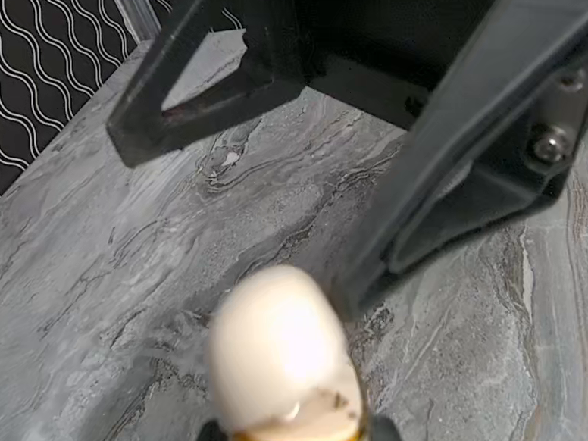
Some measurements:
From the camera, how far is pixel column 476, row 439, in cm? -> Close to 31.5 centimeters.
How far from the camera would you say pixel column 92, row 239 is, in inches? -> 21.6 inches, roughly.
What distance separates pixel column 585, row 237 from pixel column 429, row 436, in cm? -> Looks like 18.3 centimeters.
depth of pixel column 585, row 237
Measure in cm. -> 37.8 centimeters or so.
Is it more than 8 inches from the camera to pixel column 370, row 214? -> no
